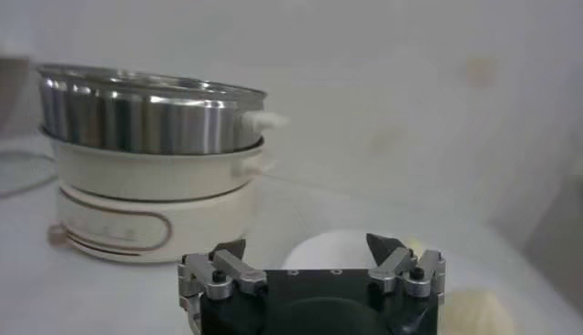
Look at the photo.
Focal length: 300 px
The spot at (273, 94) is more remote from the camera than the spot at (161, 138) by 0.411 metres.
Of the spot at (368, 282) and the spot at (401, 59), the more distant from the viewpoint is the spot at (401, 59).
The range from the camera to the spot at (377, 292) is 0.149 metres.
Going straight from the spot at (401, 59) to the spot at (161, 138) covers 0.521 metres.
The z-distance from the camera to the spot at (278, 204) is 0.615 metres.
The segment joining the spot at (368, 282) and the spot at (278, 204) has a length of 0.465 metres.
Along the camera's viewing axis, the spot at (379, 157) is 0.672 metres out.
